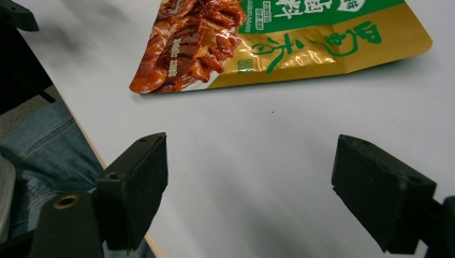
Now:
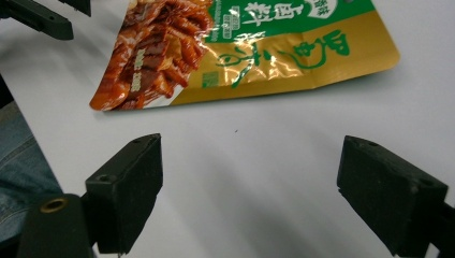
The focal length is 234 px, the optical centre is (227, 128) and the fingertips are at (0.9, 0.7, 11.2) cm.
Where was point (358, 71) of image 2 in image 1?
[391, 57]
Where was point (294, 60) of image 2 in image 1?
[326, 49]
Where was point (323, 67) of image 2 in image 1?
[355, 54]
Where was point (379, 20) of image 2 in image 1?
[410, 12]
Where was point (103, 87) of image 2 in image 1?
[141, 73]
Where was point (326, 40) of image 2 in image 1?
[357, 30]
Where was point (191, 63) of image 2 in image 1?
[226, 52]
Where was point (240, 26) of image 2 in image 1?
[272, 19]
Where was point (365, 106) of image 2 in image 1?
[398, 89]
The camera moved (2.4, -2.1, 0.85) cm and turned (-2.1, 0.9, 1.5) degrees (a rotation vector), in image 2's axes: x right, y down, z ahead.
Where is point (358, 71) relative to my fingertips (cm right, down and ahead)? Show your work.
Match in image 1: (391, 57)
Lens distortion: small
Without the rotation = (391, 57) rotated by (2.1, -0.9, -1.5) degrees = (386, 44)
Parallax in x = 386 − 358 = 28 px
Pixels from centre = 386 − 227 = 159 px
Depth = (focal length × move right − pixels from centre × move ahead) / parallax = (234 × 2.4 − 159 × 0.85) / 28 = (561.6 − 135.15) / 28 = 426.45 / 28 = 15.2 cm
Right of the camera = (x − centre x) × depth / focal length = (358 − 227) × 15.2 / 234 = 8.5 cm
Down from the camera = (y − centre y) × depth / focal length = (71 − 128) × 15.2 / 234 = -3.7 cm
Offset = (right, down, depth) − fingertips = (8.5, -3.7, 15.2) − (0.9, 0.7, 11.2) = (7.6, -4.4, 4.0) cm
Between the fingers? no
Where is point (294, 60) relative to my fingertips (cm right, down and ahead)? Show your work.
Match in image 1: (326, 49)
Lens distortion: small
Without the rotation = (326, 49) rotated by (2.1, -0.9, -1.5) degrees = (321, 37)
Parallax in x = 321 − 294 = 27 px
Pixels from centre = 321 − 227 = 94 px
Depth = (focal length × move right − pixels from centre × move ahead) / parallax = (234 × 2.4 − 94 × 0.85) / 27 = (561.6 − 79.9) / 27 = 481.7 / 27 = 17.8 cm
Right of the camera = (x − centre x) × depth / focal length = (294 − 227) × 17.8 / 234 = 5.1 cm
Down from the camera = (y − centre y) × depth / focal length = (60 − 128) × 17.8 / 234 = -5.2 cm
Offset = (right, down, depth) − fingertips = (5.1, -5.2, 17.8) − (0.9, 0.7, 11.2) = (4.2, -5.9, 6.6) cm
Between the fingers? no
